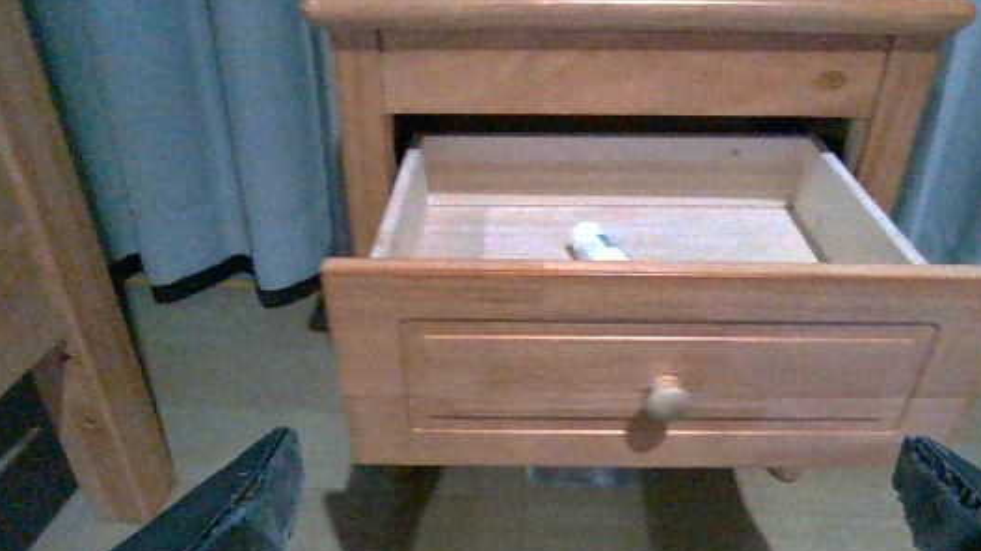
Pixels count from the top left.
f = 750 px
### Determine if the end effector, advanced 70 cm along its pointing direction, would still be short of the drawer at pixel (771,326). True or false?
false

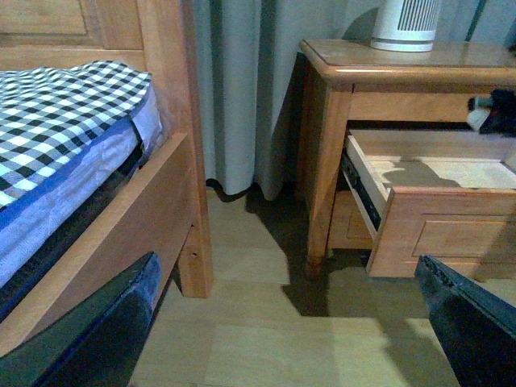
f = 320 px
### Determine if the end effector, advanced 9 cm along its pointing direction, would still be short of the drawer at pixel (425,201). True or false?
true

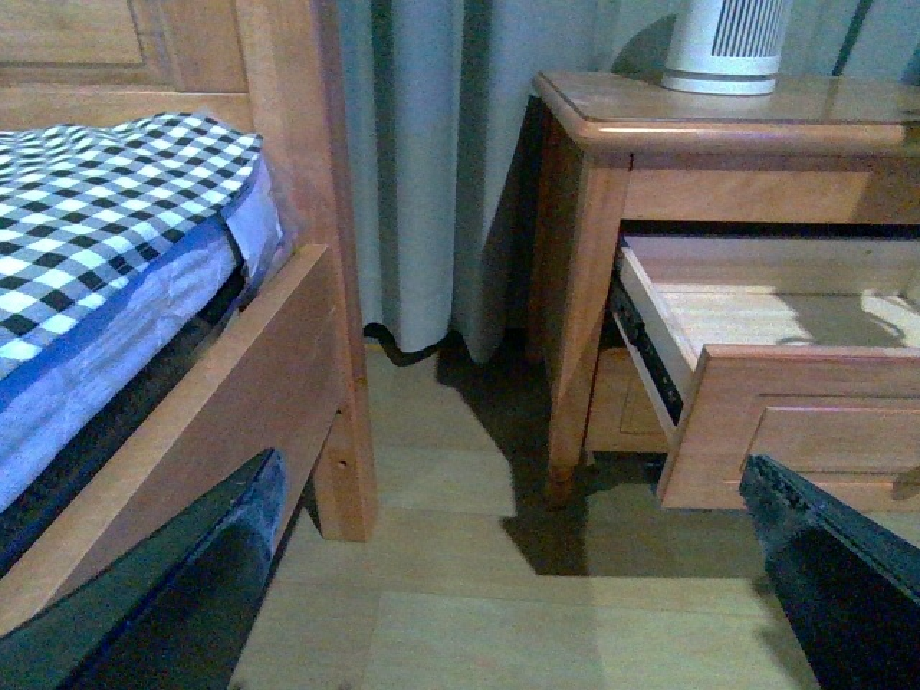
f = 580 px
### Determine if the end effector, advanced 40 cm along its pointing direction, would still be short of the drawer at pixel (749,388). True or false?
false

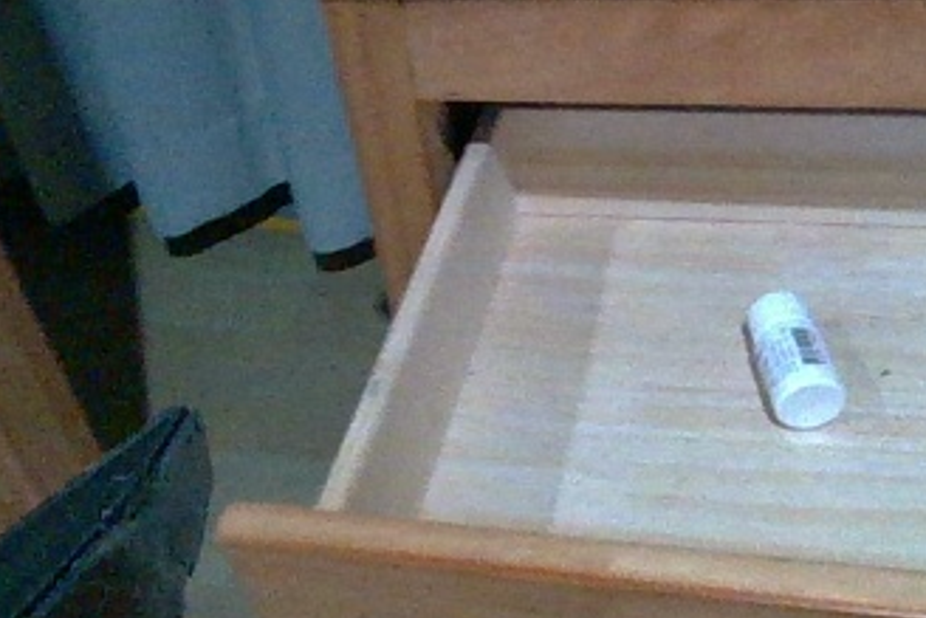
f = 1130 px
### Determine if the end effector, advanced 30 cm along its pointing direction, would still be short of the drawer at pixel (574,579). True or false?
false

